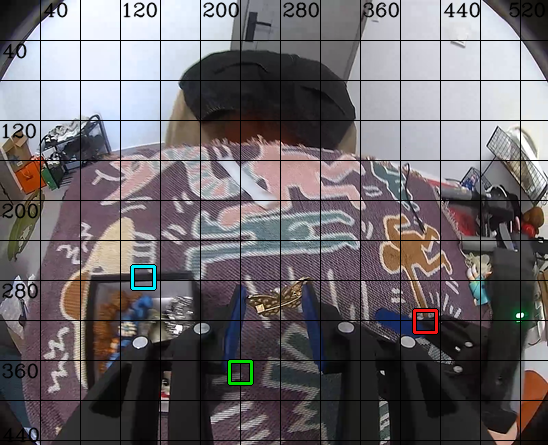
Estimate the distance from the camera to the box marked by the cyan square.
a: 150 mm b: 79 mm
a: 150 mm
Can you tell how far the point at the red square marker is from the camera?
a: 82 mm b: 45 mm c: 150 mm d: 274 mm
c: 150 mm
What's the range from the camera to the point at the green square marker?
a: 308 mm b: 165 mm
b: 165 mm
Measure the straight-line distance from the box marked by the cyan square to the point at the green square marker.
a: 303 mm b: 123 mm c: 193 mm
b: 123 mm
